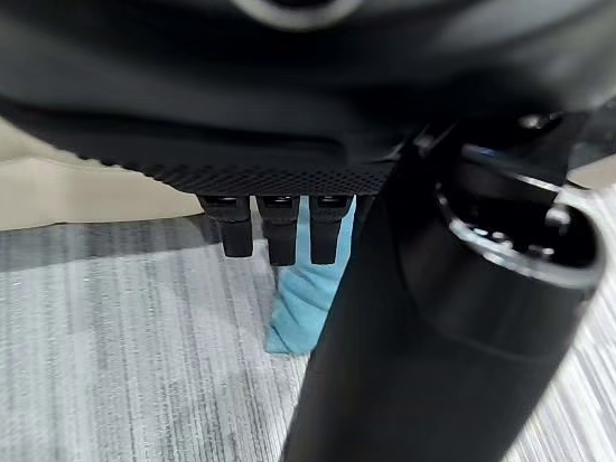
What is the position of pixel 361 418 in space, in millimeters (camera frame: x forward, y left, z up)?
(71, -11, -39)

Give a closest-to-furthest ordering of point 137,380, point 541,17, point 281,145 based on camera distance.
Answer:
point 541,17
point 281,145
point 137,380

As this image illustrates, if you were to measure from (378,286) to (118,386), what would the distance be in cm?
68.4

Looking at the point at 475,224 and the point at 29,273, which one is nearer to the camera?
the point at 475,224

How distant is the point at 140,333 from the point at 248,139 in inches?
26.69

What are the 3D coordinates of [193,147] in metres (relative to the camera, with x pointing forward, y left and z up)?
(0.065, 0.022, 0.016)

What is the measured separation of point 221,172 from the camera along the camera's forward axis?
77 mm

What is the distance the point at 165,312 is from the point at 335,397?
2.142 feet

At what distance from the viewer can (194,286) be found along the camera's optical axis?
0.677m

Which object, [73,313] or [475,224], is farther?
[73,313]

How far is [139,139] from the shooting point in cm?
6.3

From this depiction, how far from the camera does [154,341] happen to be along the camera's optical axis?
631 mm

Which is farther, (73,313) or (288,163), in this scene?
(73,313)

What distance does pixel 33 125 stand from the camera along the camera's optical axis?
63mm

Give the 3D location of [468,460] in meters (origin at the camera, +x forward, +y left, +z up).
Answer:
(0.067, -0.032, -0.046)

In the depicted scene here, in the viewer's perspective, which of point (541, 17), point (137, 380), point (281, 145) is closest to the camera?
point (541, 17)

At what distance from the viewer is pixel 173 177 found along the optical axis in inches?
3.13

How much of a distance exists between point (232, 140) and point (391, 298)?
4.1 centimetres

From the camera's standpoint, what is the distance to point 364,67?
48mm

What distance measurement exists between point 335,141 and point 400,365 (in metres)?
0.042

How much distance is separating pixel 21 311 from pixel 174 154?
0.760m

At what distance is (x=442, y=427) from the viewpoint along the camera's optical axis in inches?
2.50

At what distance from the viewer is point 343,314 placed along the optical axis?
7.2 centimetres
